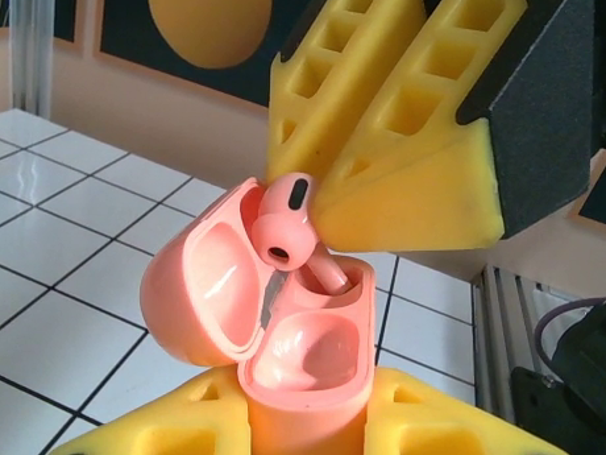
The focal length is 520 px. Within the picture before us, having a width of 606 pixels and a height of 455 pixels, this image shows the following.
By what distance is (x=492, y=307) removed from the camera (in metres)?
0.643

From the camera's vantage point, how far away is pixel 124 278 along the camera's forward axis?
19.95 inches

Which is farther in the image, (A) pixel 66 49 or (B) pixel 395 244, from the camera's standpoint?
(A) pixel 66 49

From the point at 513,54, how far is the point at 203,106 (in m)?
0.692

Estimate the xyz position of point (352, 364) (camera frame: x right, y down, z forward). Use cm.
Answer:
(0.8, 2.2, 8.7)

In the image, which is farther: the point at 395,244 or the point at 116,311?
the point at 116,311

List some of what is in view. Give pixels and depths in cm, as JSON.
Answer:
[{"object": "pink earbud", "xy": [285, 227], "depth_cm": 10.3}, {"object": "open charging case", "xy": [315, 359], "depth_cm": 9.2}]

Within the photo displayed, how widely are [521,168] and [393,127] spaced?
0.086 ft

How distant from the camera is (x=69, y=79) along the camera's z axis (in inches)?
30.60

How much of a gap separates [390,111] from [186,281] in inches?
2.24

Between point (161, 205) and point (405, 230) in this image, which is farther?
point (161, 205)

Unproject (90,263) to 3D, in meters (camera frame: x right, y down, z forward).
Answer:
(-0.212, 0.035, 0.514)

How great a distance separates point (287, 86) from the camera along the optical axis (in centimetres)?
12.5

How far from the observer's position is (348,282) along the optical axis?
10.9 cm

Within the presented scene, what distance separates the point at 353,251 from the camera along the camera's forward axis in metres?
0.116

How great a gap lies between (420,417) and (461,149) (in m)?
0.047

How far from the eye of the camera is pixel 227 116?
2.432 ft

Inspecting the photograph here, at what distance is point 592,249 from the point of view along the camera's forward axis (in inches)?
27.30
